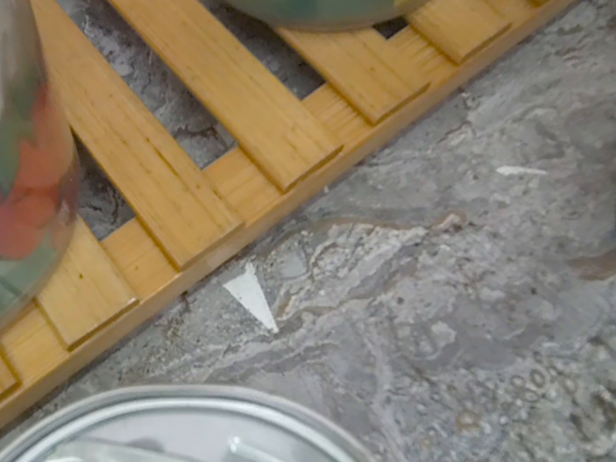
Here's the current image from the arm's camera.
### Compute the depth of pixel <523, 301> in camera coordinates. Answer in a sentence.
It's about 6.5 inches away.

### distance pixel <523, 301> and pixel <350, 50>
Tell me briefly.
approx 3.0 inches

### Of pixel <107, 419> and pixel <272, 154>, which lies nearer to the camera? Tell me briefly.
Pixel <107, 419>.

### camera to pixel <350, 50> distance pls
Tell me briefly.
Roughly 6.5 inches.

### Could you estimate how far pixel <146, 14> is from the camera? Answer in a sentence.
That's 6.4 inches.

